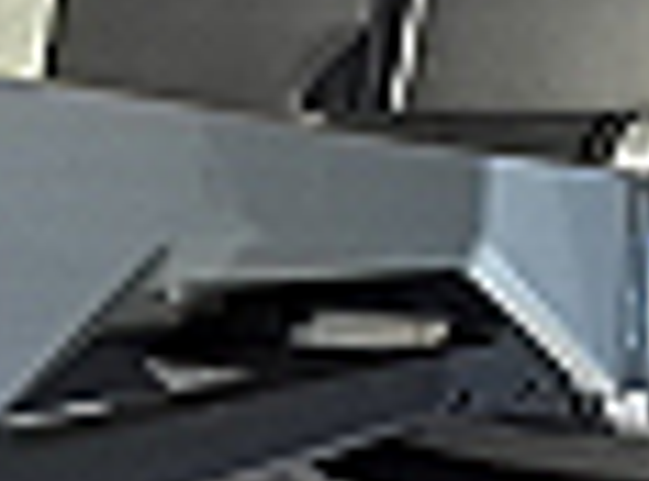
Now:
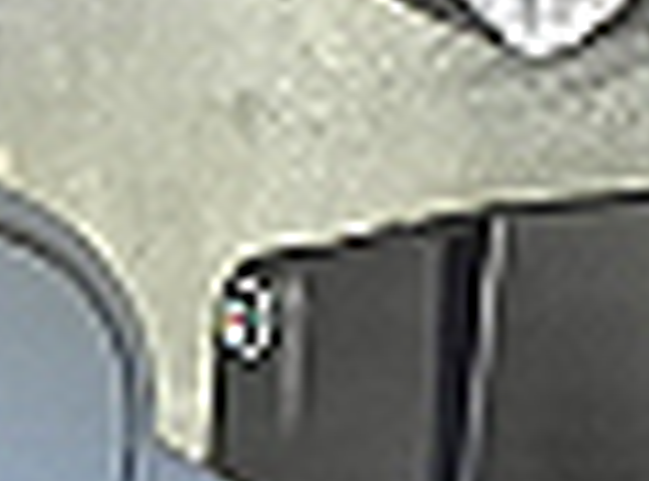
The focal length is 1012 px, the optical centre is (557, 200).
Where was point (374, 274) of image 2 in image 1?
out of view
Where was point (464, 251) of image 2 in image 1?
out of view
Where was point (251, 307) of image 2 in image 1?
out of view
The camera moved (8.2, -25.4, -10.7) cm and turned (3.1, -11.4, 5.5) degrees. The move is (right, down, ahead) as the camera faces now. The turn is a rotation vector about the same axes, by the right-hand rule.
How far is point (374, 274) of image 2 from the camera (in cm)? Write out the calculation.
In image 1: out of view, so can't triangulate
Depth ≈ 68.6 cm
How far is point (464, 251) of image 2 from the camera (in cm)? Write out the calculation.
In image 1: out of view, so can't triangulate
Depth ≈ 67.1 cm
